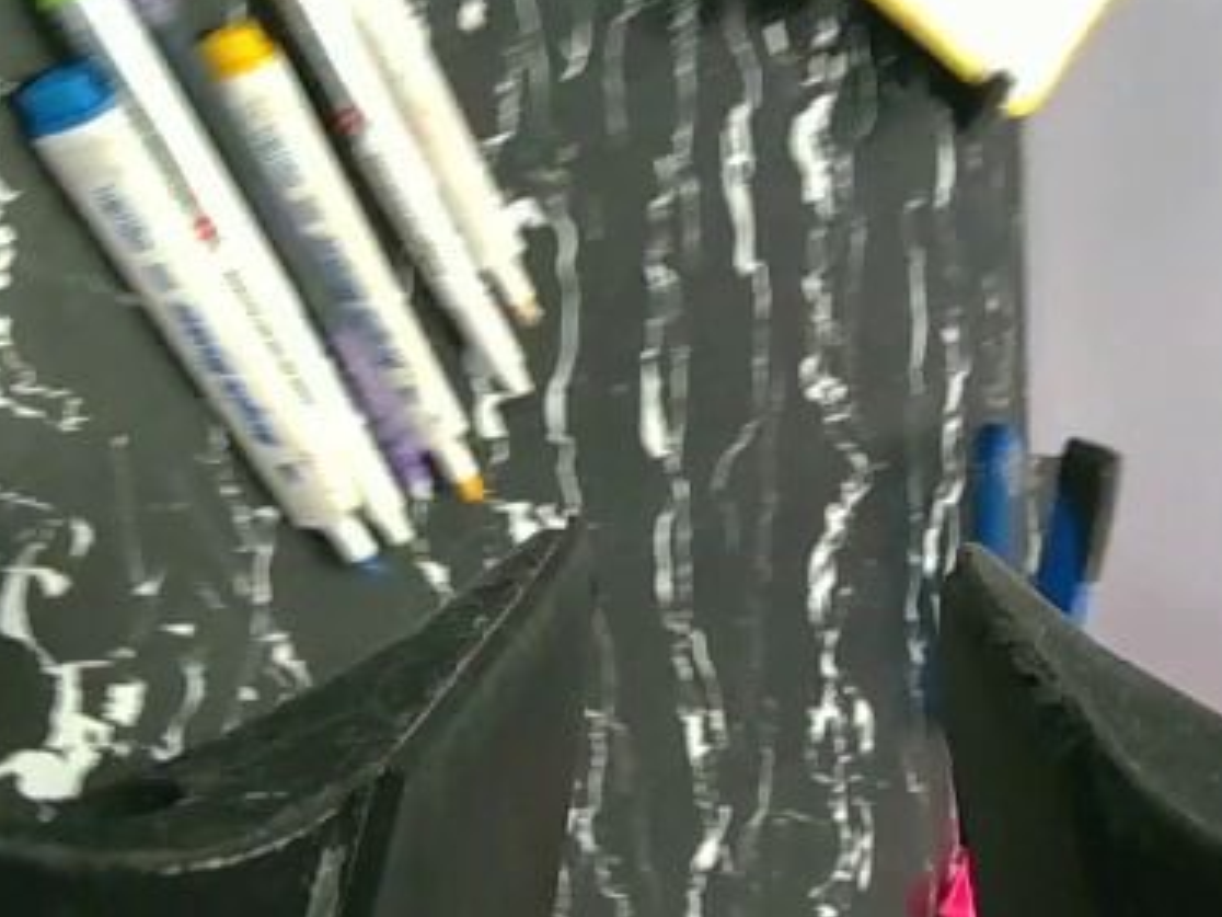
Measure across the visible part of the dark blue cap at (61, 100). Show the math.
Actual span ≈ 1.3 cm
Edges: (21, 118), (102, 82)
Span in the image = √((102 − 21)² + (118 − 82)²) = 89 px
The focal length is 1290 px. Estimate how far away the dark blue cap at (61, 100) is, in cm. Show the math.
Distance = focal length × actual span ÷ span in the image = 1290 × 1.3 ÷ 89 = 18.8 cm
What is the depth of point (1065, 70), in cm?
67.2
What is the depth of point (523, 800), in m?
0.115
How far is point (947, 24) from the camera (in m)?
0.460
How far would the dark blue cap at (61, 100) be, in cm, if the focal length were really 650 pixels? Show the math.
Distance = focal length × actual span ÷ span in the image = 650 × 1.3 ÷ 89 = 9.5 cm
